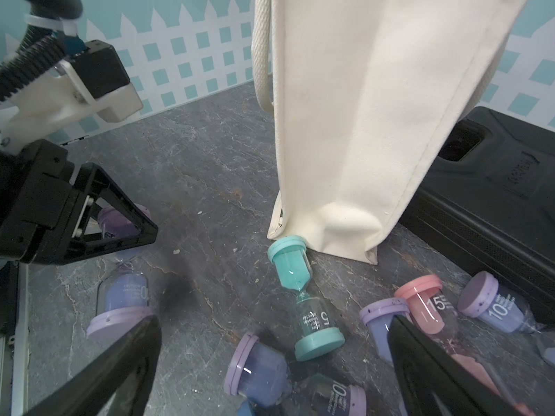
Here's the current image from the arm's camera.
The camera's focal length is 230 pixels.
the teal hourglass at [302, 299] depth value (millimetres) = 222
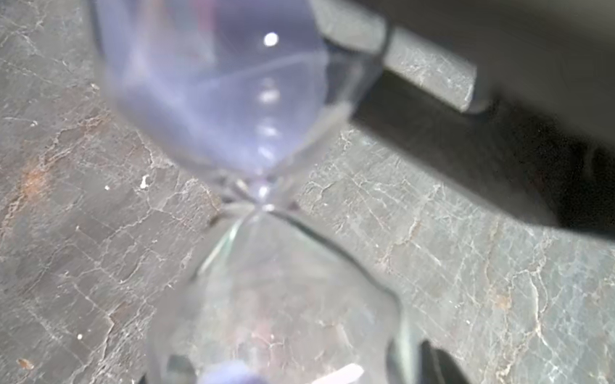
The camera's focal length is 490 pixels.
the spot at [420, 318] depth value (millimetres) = 277
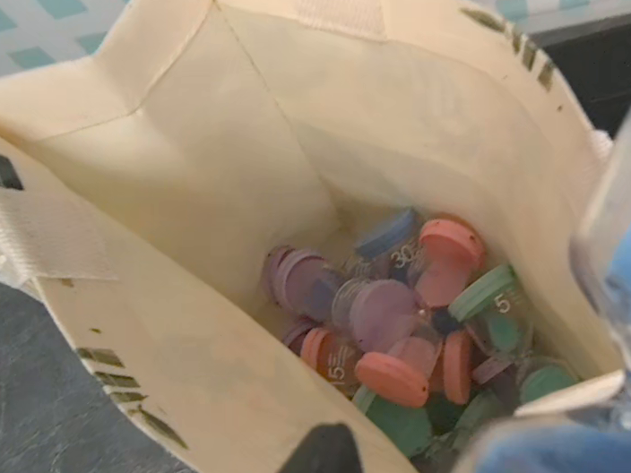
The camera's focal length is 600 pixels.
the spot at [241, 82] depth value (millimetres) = 371
